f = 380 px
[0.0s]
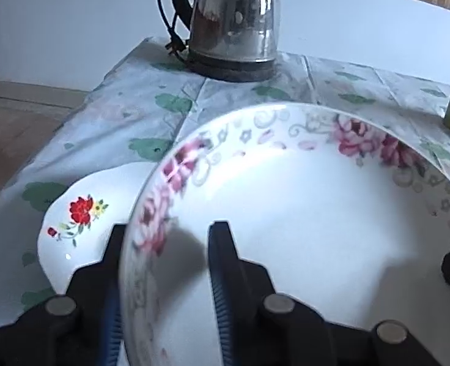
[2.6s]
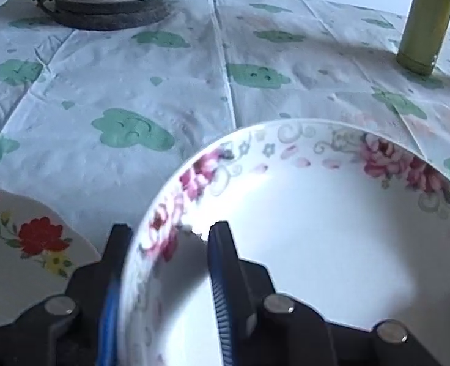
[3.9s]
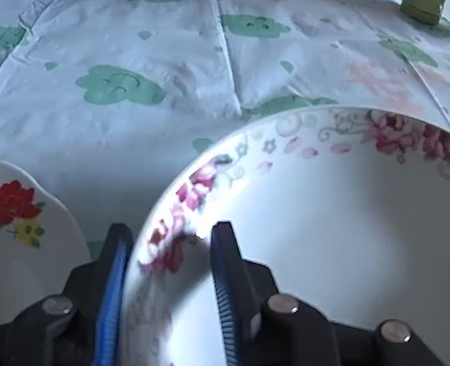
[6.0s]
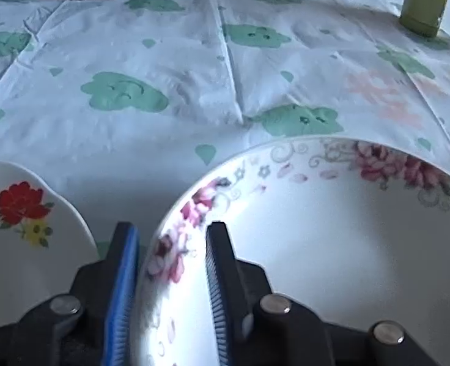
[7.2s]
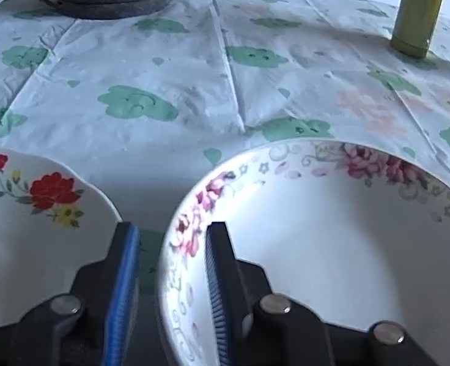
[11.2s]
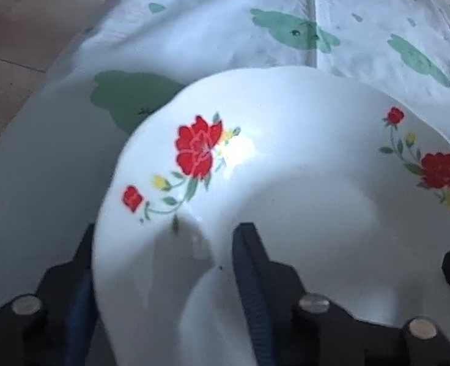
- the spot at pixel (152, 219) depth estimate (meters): 0.12
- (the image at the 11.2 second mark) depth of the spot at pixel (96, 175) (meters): 0.14
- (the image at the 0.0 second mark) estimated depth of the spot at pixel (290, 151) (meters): 0.17
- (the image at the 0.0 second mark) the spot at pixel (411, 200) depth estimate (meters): 0.17
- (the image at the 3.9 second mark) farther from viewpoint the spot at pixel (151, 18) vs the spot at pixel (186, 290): spot at pixel (151, 18)
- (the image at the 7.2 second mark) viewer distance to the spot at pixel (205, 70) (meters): 0.33
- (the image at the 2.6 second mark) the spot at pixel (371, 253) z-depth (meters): 0.16
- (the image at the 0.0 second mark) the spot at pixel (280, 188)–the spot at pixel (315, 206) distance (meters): 0.02
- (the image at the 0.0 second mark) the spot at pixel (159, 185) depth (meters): 0.12
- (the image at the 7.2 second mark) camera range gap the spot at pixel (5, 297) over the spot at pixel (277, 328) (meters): 0.07
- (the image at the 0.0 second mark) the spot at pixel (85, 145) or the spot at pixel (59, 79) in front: spot at pixel (85, 145)
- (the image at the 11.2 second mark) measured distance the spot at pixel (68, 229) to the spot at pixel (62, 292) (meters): 0.05
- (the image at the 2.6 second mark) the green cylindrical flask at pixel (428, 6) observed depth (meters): 0.39
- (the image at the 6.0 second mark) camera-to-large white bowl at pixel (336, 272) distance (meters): 0.16
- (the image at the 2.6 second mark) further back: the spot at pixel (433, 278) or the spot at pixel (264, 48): spot at pixel (264, 48)
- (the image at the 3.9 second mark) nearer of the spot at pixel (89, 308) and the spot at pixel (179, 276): spot at pixel (89, 308)
